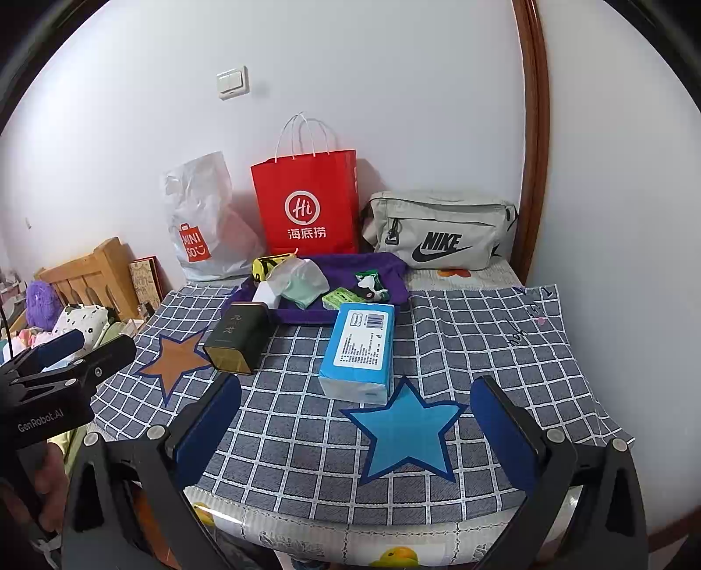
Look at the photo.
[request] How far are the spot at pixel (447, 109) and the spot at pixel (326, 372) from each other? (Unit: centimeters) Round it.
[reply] about 66 cm
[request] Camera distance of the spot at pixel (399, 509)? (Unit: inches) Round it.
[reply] about 9 in
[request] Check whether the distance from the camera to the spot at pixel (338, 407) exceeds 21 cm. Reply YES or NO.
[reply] YES
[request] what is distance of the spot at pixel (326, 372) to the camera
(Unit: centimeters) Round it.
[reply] about 34 cm
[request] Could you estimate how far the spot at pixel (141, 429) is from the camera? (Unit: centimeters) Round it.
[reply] about 30 cm
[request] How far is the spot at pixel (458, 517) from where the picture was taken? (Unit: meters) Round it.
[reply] about 0.21 m
